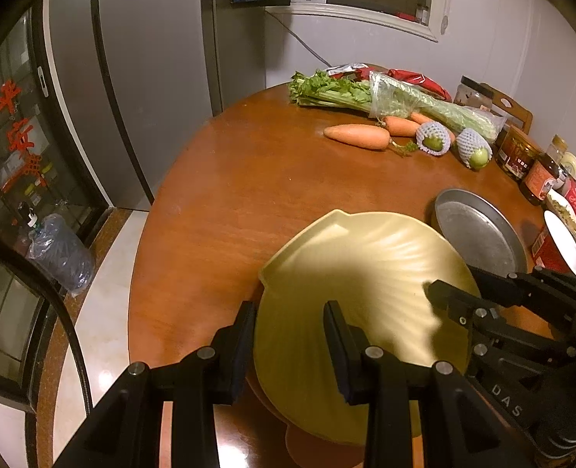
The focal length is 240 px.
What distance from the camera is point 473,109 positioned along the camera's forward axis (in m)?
0.32

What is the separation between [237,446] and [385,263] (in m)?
0.15

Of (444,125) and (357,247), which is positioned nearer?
(357,247)

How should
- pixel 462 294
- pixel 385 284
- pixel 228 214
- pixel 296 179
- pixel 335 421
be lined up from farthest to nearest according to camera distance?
1. pixel 296 179
2. pixel 228 214
3. pixel 385 284
4. pixel 462 294
5. pixel 335 421

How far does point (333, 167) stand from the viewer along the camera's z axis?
26.5 centimetres

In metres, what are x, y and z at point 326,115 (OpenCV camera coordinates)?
(0.064, -0.202, 0.365)

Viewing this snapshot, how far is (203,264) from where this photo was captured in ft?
0.58

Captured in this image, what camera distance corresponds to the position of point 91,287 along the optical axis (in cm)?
90.9

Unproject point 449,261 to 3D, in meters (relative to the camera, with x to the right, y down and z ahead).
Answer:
(0.113, 0.018, 0.137)

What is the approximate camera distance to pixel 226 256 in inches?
7.20

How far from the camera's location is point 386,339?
0.397 ft

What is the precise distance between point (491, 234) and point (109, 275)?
1.42m

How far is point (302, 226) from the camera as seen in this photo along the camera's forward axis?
0.20m

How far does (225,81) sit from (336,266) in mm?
867

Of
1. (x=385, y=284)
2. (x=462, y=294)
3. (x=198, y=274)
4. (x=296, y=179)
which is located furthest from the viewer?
(x=296, y=179)

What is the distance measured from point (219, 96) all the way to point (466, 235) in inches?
32.99

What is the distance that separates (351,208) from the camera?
0.726 feet

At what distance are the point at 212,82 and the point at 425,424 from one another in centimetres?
87.6

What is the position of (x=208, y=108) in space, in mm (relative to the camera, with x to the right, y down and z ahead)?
(-271, -429, 692)

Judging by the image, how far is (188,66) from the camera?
1.867 feet

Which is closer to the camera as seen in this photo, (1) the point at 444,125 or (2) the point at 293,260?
(2) the point at 293,260

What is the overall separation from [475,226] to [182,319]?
1.008 feet
